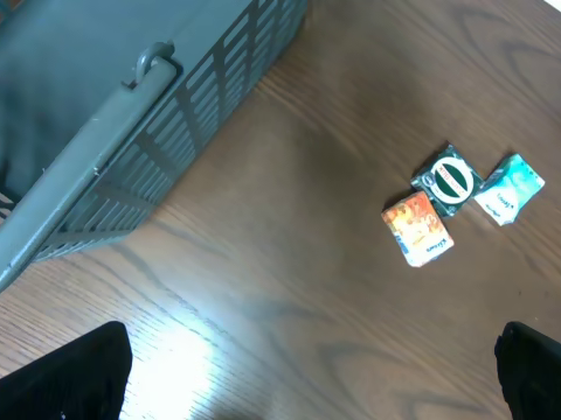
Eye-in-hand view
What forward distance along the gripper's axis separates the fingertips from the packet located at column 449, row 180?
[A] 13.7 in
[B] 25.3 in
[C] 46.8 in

A

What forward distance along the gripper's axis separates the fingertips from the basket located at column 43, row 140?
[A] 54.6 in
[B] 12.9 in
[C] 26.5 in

B

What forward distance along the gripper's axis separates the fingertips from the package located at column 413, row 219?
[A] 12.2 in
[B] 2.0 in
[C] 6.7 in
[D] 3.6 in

A

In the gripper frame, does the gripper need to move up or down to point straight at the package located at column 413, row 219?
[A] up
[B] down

B

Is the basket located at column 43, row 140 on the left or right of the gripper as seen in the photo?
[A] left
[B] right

A

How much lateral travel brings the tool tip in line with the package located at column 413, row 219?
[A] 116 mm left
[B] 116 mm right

B

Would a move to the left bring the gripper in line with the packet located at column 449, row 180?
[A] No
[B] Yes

A

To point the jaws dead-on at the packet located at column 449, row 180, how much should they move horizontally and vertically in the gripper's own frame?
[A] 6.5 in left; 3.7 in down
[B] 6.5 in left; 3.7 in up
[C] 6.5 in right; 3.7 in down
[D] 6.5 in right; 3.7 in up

C

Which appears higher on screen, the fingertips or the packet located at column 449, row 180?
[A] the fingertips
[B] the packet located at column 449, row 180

B

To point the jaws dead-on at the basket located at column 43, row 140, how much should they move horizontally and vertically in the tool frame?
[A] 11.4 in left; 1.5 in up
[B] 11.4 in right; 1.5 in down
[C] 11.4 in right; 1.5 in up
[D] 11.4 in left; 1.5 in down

D

